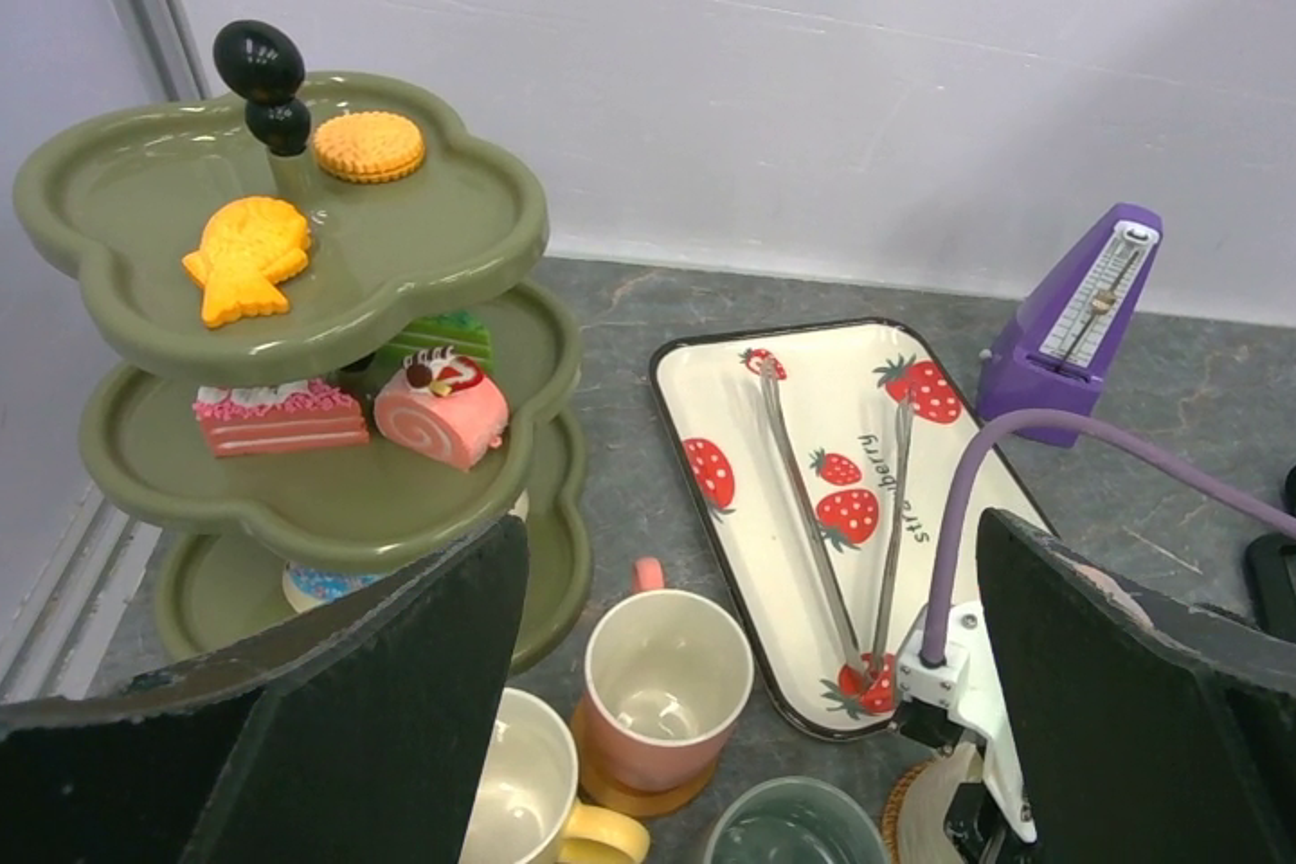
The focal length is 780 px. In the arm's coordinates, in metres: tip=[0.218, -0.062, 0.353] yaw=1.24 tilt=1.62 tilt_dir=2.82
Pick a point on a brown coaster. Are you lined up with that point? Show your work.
Brown coaster: pixel (648, 801)
Spot straight below the gripper: below the picture
Offset right in the picture ≈ 0.006 m
Offset up in the picture ≈ 0.052 m
Picture right, in the arm's axes = (cos(yaw), sin(yaw)) = (cos(1.24), sin(1.24)) = (0.325, 0.946)
Picture up, in the arm's axes = (-sin(yaw), cos(yaw)) = (-0.946, 0.325)
Move = offset right * picture right + offset up * picture up = 0.006 * (0.325, 0.946) + 0.052 * (-0.946, 0.325) = (-0.047, 0.023) m
New position = tip + move = (0.218, -0.062) + (-0.047, 0.023) = (0.171, -0.039) m
Distance to move = sqrt((-0.047)^2 + 0.023^2) = 0.052 m
Lined up (within 0.02 m)? 0.052 >= 0.02, so no
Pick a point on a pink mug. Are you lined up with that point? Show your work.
Pink mug: pixel (670, 656)
Spot straight below the gripper: below the picture
Offset right in the picture ≈ 0.009 m
Offset up in the picture ≈ 0.115 m
Picture right, in the arm's axes = (cos(yaw), sin(yaw)) = (cos(1.24), sin(1.24)) = (0.325, 0.946)
Picture up, in the arm's axes = (-sin(yaw), cos(yaw)) = (-0.946, 0.325)
Move = offset right * picture right + offset up * picture up = 0.009 * (0.325, 0.946) + 0.115 * (-0.946, 0.325) = (-0.106, 0.046) m
New position = tip + move = (0.218, -0.062) + (-0.106, 0.046) = (0.112, -0.016) m
Distance to move = sqrt((-0.106)^2 + 0.046^2) = 0.116 m
Lined up (within 0.02 m)? 0.116 >= 0.02, so no
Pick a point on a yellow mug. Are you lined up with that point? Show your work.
Yellow mug: pixel (531, 827)
Spot straight below the gripper: below the picture
Offset right in the picture ≈ -0.050 m
Offset up in the picture ≈ 0.024 m
Picture right, in the arm's axes = (cos(yaw), sin(yaw)) = (cos(1.24), sin(1.24)) = (0.325, 0.946)
Picture up, in the arm's axes = (-sin(yaw), cos(yaw)) = (-0.946, 0.325)
Move = offset right * picture right + offset up * picture up = -0.050 * (0.325, 0.946) + 0.024 * (-0.946, 0.325) = (-0.039, -0.040) m
New position = tip + move = (0.218, -0.062) + (-0.039, -0.040) = (0.179, -0.102) m
Distance to move = sqrt((-0.039)^2 + (-0.040)^2) = 0.056 m
Lined up (within 0.02 m)? 0.056 >= 0.02, so no
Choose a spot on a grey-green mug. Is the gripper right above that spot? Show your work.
Grey-green mug: pixel (796, 823)
Spot straight below the gripper: below the picture
Offset right in the picture ≈ 0.083 m
Offset up in the picture ≈ 0.037 m
Picture right, in the arm's axes = (cos(yaw), sin(yaw)) = (cos(1.24), sin(1.24)) = (0.325, 0.946)
Picture up, in the arm's axes = (-sin(yaw), cos(yaw)) = (-0.946, 0.325)
Move = offset right * picture right + offset up * picture up = 0.083 * (0.325, 0.946) + 0.037 * (-0.946, 0.325) = (-0.008, 0.091) m
New position = tip + move = (0.218, -0.062) + (-0.008, 0.091) = (0.210, 0.029) m
Distance to move = sqrt((-0.008)^2 + 0.091^2) = 0.091 m
Lined up (within 0.02 m)? 0.091 >= 0.02, so no
